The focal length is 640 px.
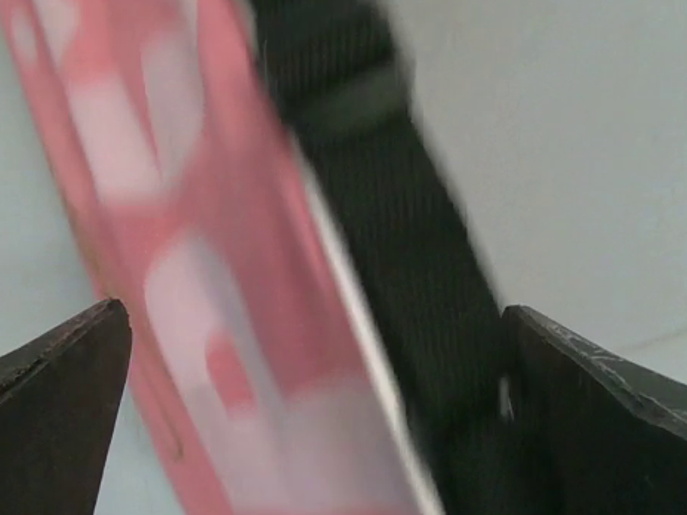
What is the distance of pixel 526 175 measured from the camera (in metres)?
0.233

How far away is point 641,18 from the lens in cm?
21.1

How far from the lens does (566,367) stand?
0.363 feet

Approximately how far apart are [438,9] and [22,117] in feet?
0.838

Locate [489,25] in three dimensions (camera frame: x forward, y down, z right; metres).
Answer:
(0.234, -0.085, 0.054)

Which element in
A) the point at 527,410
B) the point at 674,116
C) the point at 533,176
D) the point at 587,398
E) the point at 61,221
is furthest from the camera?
the point at 61,221

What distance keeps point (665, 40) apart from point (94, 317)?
194 millimetres

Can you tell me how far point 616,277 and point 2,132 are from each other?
1.138 ft

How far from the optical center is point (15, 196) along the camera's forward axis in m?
0.373

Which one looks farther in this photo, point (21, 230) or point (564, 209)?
point (21, 230)

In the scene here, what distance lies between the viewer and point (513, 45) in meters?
0.231

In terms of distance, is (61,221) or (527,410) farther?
(61,221)

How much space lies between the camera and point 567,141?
8.87 inches

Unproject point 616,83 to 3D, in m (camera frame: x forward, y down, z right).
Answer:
(0.216, -0.059, 0.092)

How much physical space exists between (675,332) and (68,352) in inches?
7.47

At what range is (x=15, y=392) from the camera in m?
0.092

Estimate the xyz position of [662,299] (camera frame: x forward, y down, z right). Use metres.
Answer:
(0.216, 0.014, 0.106)

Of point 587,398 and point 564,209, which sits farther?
point 564,209

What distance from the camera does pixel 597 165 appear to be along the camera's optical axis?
221 millimetres

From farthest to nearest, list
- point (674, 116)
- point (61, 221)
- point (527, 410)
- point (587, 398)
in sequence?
1. point (61, 221)
2. point (674, 116)
3. point (527, 410)
4. point (587, 398)

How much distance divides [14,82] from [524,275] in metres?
0.311

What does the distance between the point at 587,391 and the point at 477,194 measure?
0.148 meters

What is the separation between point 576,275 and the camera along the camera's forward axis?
0.228m
